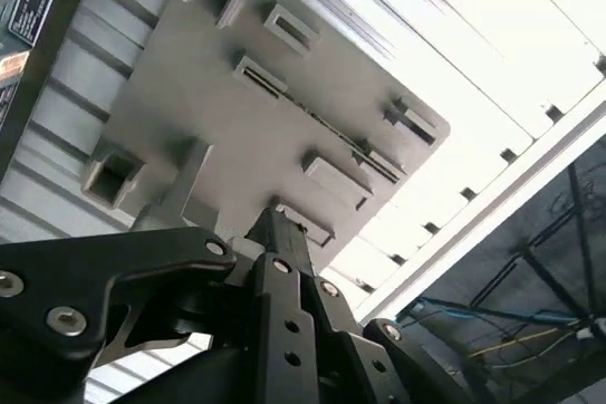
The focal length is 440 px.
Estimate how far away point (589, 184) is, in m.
1.191
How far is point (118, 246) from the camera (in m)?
0.099
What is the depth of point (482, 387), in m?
1.411
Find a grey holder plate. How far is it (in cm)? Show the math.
Location: (311, 98)
Endpoints: (145, 51), (362, 227)
Size in the image = √((362 − 145)² + (227 − 51)²) = 279 px
Real size ≈ 21.5 cm
Depth = focal length × real size ÷ size in the image = 440 × 21.5 ÷ 279 = 33.9 cm
